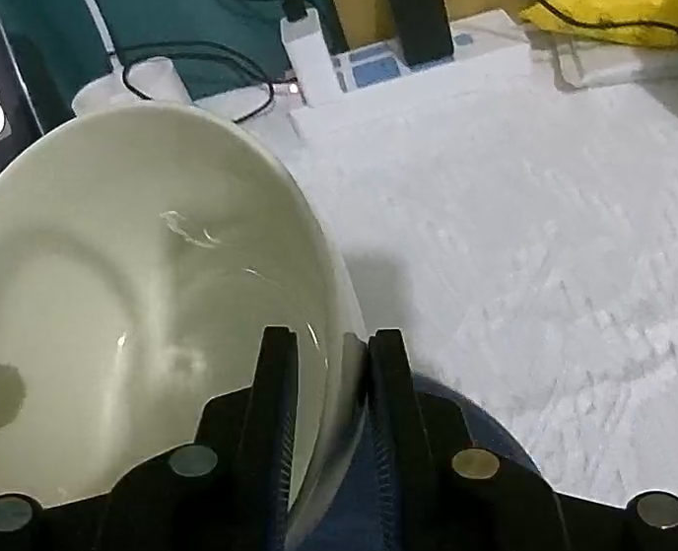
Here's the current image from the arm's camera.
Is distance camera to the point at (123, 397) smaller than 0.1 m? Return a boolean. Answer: False
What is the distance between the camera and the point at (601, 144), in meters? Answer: Approx. 0.352 m
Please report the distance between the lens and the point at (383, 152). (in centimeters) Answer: Approx. 40.6 cm
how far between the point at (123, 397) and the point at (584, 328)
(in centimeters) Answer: Approx. 20.8 cm
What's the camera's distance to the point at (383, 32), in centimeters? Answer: Approx. 45.8 cm
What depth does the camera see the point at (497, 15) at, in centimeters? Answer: Approx. 43.8 cm
